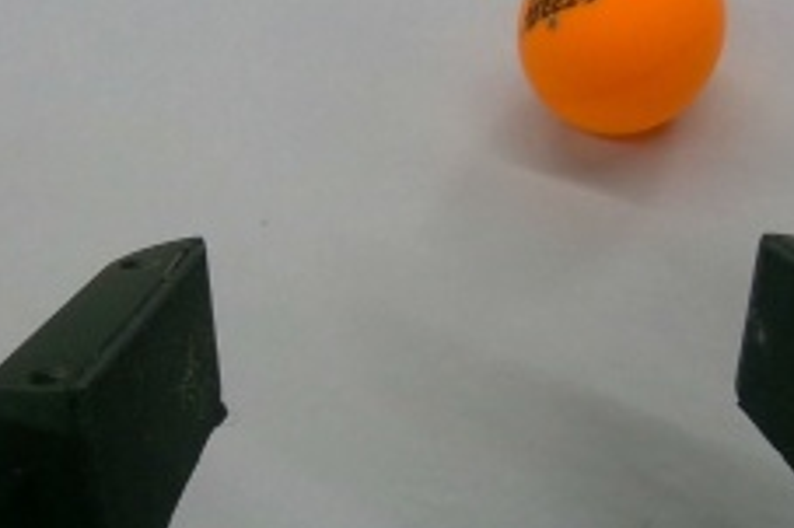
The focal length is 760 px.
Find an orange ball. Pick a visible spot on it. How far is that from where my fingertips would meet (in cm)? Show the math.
Where the fingertips would meet: pixel (485, 344), depth ≈ 11.2 cm
Orange ball: pixel (624, 5), depth ≈ 13.2 cm
Forward = object depth − fingertip depth = 13.2 − 11.2 = 2.0 cm
Right of the fingertips ≈ 2.6 cm
Down from the fingertips ≈ -5.8 cm
Total distance = √(forward² + right² + down²) = √(2.0² + 2.6² + (-5.8)²) = 6.7 cm
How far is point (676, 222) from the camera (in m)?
0.15
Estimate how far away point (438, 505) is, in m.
0.13
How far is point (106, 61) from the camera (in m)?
0.21
